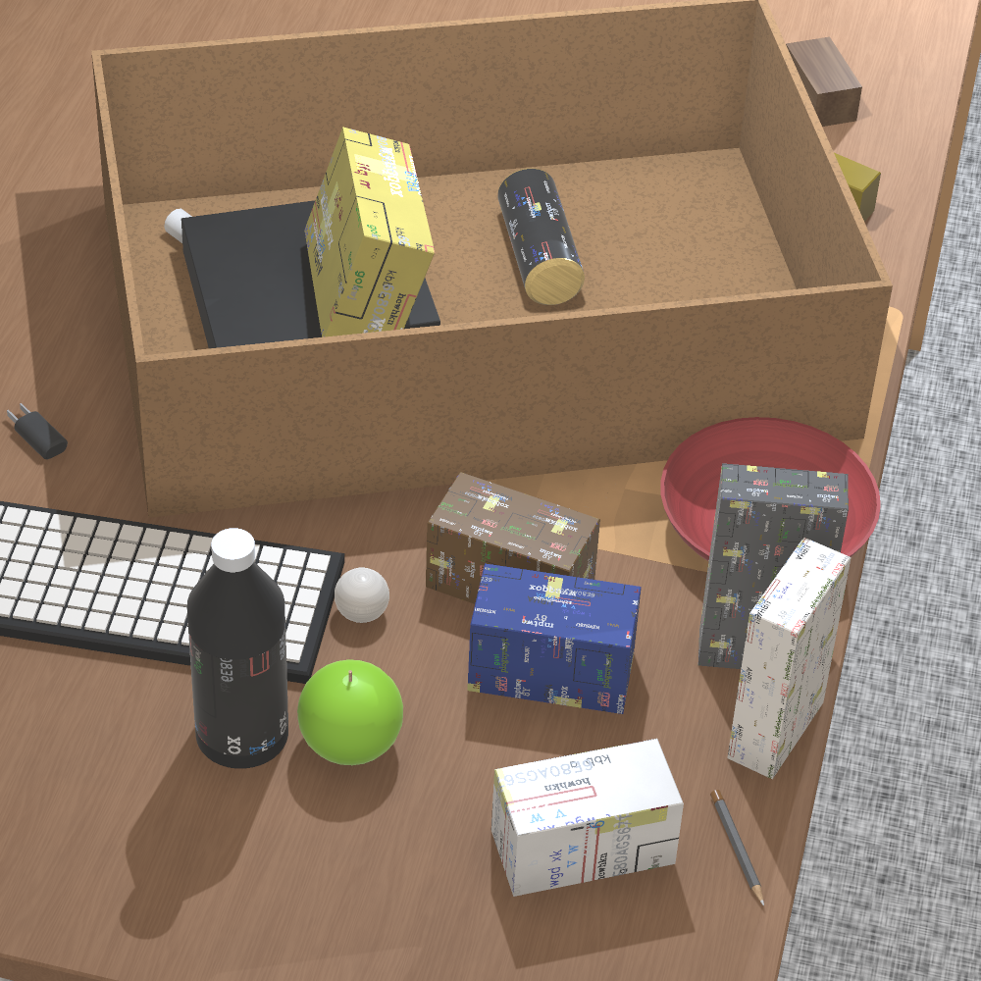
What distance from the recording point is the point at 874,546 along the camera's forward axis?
3.105 m

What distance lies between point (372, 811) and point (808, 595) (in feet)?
1.166

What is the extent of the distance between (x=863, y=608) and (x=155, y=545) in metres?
1.147

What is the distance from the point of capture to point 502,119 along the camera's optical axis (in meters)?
2.446

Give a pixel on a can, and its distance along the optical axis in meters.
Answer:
(541, 236), 2.342 meters

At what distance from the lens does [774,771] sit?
1.993 meters

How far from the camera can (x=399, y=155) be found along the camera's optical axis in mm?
2266

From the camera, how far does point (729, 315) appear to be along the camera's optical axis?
6.975ft

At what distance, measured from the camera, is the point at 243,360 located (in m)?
2.063

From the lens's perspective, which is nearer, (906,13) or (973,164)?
(906,13)

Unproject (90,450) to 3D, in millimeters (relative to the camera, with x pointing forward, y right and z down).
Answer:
(2216, -330, -33)

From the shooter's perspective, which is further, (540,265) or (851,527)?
(540,265)

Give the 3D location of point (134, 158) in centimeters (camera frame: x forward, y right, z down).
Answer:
(239.9, -31.7, -29.6)

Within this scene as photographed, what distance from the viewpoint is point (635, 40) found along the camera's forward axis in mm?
2411

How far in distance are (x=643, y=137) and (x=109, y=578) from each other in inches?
28.05

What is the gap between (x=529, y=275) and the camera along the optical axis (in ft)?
7.635

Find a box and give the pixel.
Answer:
(368, 236)

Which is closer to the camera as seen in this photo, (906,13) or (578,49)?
(578,49)

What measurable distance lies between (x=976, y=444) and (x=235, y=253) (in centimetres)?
121.7
